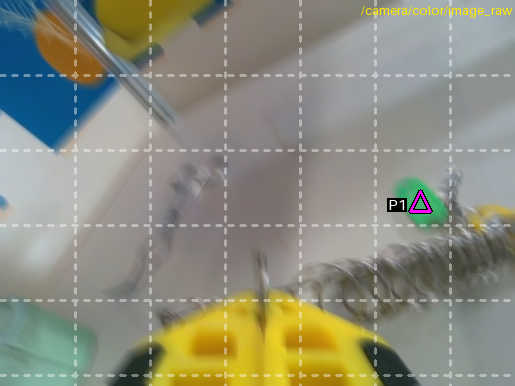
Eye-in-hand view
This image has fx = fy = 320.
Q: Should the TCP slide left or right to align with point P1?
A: right
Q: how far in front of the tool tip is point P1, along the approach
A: about 12.9cm
